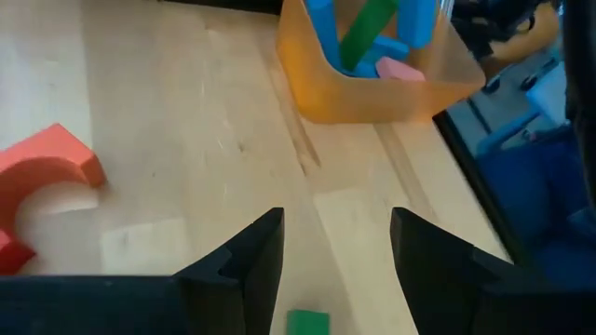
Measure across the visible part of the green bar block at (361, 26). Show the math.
Physical span ~ 2.3 cm
Edges: (354, 21), (374, 37)
Span in pixels = sqrt((374 - 354)**2 + (37 - 21)**2) = 26 px
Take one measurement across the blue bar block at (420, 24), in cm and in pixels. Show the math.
Physical span ~ 2.5 cm
Edges: (398, 24), (434, 24)
Span in pixels = 434 - 398 = 36 px
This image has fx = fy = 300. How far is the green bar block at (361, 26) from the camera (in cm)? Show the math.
Depth = focal length * physical span / span in pixels = 300 * 2.3 / 26 = 26.5 cm
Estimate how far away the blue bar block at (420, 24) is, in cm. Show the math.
Depth = focal length * physical span / span in pixels = 300 * 2.5 / 36 = 20.8 cm
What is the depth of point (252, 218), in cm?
20.9
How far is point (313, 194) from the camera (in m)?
0.237
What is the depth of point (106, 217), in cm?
17.5
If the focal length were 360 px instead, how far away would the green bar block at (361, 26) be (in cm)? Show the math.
Depth = focal length * physical span / span in pixels = 360 * 2.3 / 26 = 31.8 cm
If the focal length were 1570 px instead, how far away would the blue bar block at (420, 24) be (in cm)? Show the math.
Depth = focal length * physical span / span in pixels = 1570 * 2.5 / 36 = 109.0 cm
